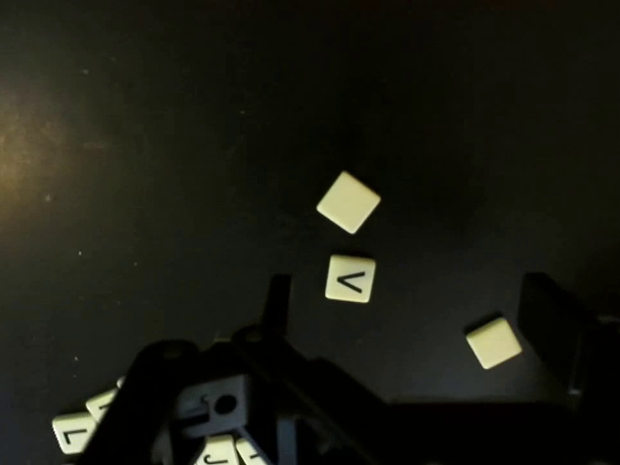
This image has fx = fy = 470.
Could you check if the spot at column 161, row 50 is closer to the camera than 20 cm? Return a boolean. True
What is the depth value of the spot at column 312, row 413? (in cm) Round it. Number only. 9
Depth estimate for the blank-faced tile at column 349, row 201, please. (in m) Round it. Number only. 0.19
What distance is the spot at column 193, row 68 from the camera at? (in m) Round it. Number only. 0.17
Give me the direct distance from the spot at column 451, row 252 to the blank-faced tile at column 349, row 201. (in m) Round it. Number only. 0.05
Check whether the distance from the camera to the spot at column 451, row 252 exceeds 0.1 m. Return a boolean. True
